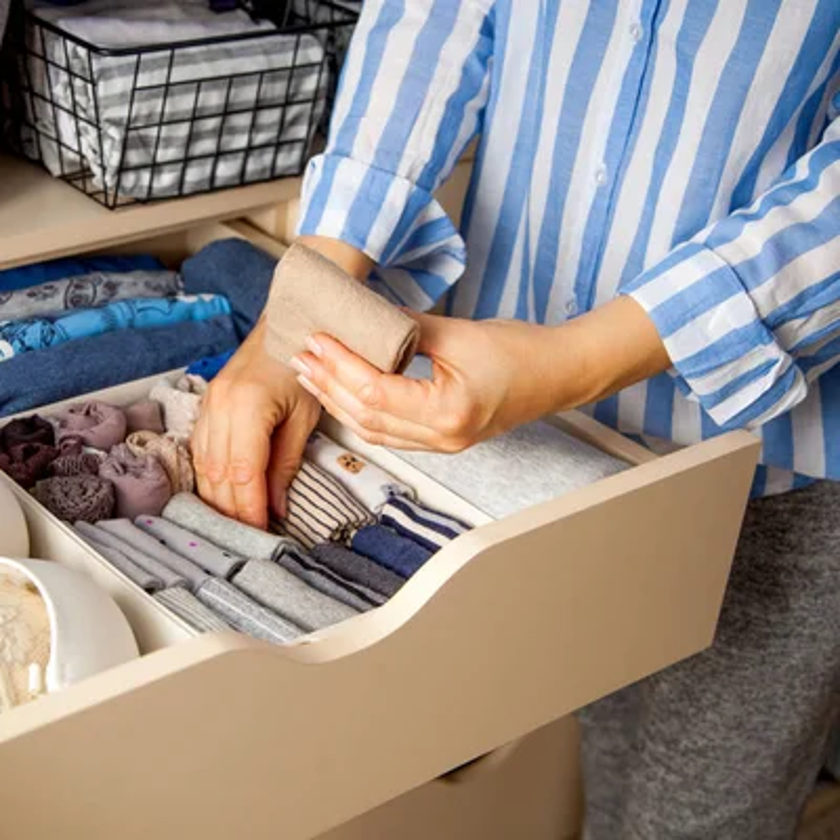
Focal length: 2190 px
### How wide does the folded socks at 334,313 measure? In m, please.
0.07 meters.

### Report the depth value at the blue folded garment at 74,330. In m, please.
1.75 meters.

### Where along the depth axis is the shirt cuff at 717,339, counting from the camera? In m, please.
1.43 meters.

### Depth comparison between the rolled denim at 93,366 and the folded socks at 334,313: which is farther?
The rolled denim.

